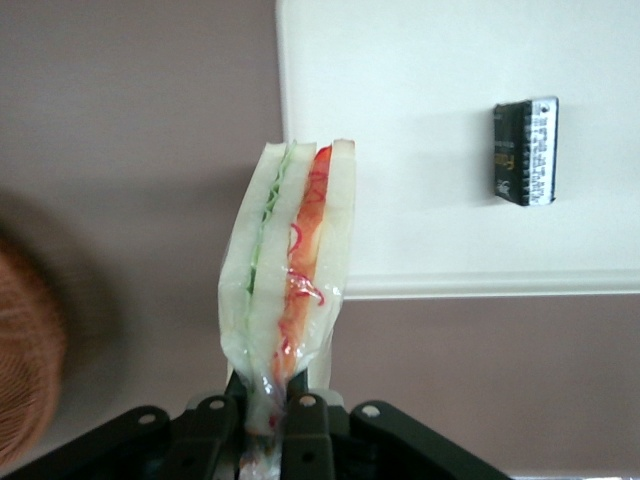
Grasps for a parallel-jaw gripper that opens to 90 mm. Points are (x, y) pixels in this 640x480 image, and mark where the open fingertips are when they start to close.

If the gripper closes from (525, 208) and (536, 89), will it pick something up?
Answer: Yes

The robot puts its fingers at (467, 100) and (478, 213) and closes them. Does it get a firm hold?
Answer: No

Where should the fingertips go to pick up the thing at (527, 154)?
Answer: [[471, 142], [569, 150]]

